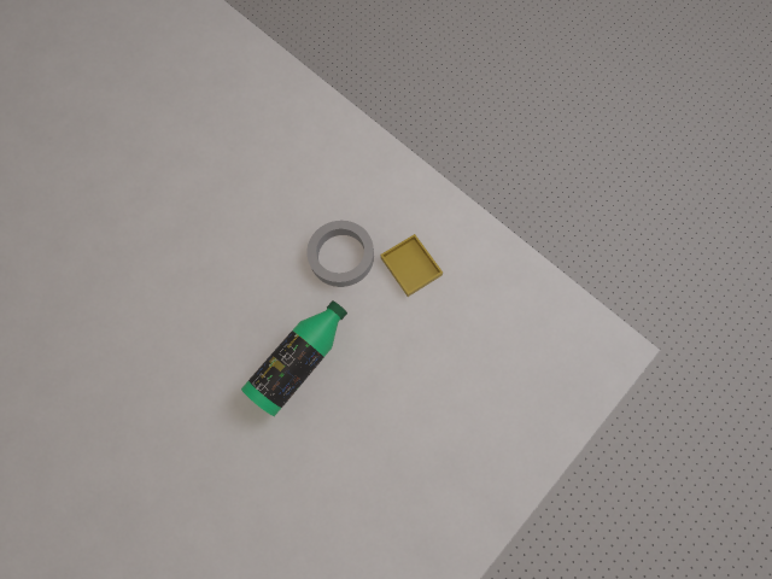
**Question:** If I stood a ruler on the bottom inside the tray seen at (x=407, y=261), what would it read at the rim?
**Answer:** about 0.011 m

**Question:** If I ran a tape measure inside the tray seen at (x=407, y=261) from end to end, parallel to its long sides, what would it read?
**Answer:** about 0.073 m

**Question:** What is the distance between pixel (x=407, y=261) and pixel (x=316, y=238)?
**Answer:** about 0.150 m

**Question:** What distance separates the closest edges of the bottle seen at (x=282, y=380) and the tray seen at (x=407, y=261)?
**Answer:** about 0.096 m

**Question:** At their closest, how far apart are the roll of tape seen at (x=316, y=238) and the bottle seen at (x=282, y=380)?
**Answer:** about 0.034 m

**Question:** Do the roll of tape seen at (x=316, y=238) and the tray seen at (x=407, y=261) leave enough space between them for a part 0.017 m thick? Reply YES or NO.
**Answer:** NO

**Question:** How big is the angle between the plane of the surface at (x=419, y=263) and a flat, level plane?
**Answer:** about 0°

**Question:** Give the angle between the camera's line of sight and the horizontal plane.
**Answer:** about 72°

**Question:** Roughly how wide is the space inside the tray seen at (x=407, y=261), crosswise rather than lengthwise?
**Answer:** about 0.060 m

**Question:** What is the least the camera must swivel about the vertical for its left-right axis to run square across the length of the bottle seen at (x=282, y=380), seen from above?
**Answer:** about 41°

